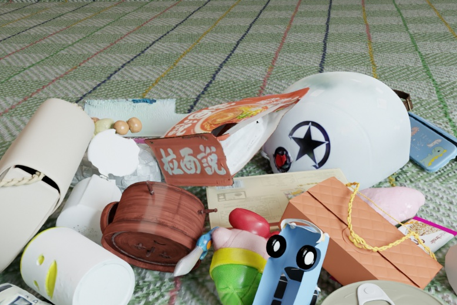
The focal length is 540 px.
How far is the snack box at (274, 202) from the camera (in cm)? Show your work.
Edge pixels: (206, 194), (347, 181)
Physical size ≈ 19.8 cm
Size in the image = √((347 − 206)² + (194 − 181)²) = 142 px
Depth = focal length × physical size / size in the image = 540 × 19.8 / 142 = 75.3 cm
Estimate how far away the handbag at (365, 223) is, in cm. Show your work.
Edge pixels: (306, 191), (423, 288)
Physical size ≈ 17.9 cm
Size in the image = √((423 − 306)² + (288 − 191)²) = 152 px
Depth = focal length × physical size / size in the image = 540 × 17.9 / 152 = 63.6 cm
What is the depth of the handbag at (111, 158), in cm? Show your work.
Edge pixels: (73, 179), (162, 179)
Physical size ≈ 14.4 cm
Size in the image = 162 − 73 = 89 px
Depth = focal length × physical size / size in the image = 540 × 14.4 / 89 = 87.4 cm
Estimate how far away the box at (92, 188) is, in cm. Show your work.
Edge pixels: (121, 135), (79, 233)
Physical size ≈ 14.6 cm
Size in the image = √((121 − 79)² + (233 − 135)²) = 107 px
Depth = focal length × physical size / size in the image = 540 × 14.6 / 107 = 73.7 cm
